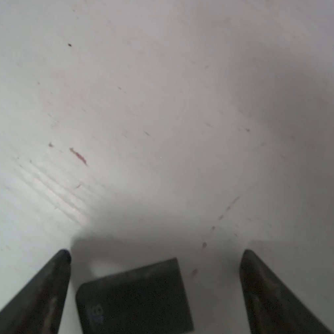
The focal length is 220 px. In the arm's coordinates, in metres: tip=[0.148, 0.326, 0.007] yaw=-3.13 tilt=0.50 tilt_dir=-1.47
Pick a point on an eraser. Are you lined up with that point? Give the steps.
Eraser: pixel (136, 297)
Going straight down, the gripper lands at: (151, 263)
Offset right in the picture ~ -0.006 m
Offset up in the picture ~ -0.009 m
Picture right, in the arm's axes = (cos(yaw), sin(yaw)) = (cos(-3.13), sin(-3.13)) = (-1.000, -0.012)
Picture up, in the arm's axes = (-sin(yaw), cos(yaw)) = (0.012, -1.000)
Move = offset right * picture right + offset up * picture up = -0.006 * (-1.000, -0.012) + (-0.009) * (0.012, -1.000) = (0.006, 0.009) m
New position = tip + move = (0.148, 0.326) + (0.006, 0.009) = (0.154, 0.335) m
Distance to move = sqrt(0.006**2 + 0.009**2) = 0.011 m
Lined up (within 0.02 m)? 0.011 < 0.02, so yes
